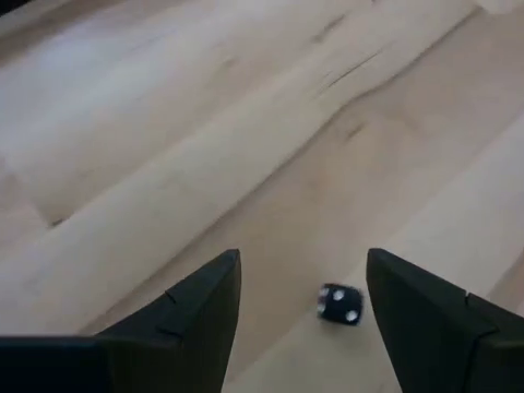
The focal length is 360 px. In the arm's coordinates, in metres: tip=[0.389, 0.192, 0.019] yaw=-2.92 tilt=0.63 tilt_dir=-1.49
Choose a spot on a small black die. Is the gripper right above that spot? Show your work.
Small black die: pixel (341, 299)
Spot straight below the gripper: (292, 270)
Gap right in the image ~ 0.016 m
Gap up in the image ~ -0.012 m
Image right, in the arm's axes = (cos(yaw), sin(yaw)) = (cos(-2.92), sin(-2.92)) = (-0.976, -0.220)
Image up, in the arm's axes = (-sin(yaw), cos(yaw)) = (0.220, -0.976)
Move = gap right * image right + gap up * image up = 0.016 * (-0.976, -0.220) + (-0.012) * (0.220, -0.976) = (-0.018, 0.008) m
Target = tip + move = (0.389, 0.192) + (-0.018, 0.008) = (0.371, 0.200) m
Length of the move = sqrt((-0.018)**2 + 0.008**2) = 0.01970 m
Lined up (within 0.02 m)? 0.01970 < 0.02, so yes
